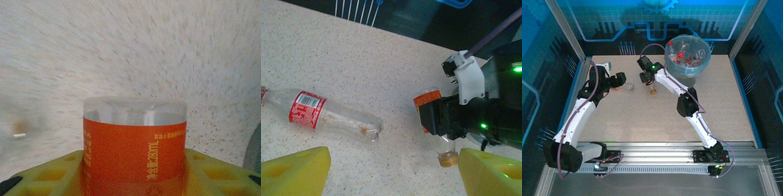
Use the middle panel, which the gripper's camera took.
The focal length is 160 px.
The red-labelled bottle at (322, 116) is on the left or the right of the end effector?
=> left
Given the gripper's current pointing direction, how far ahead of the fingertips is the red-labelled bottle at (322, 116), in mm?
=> 161 millimetres
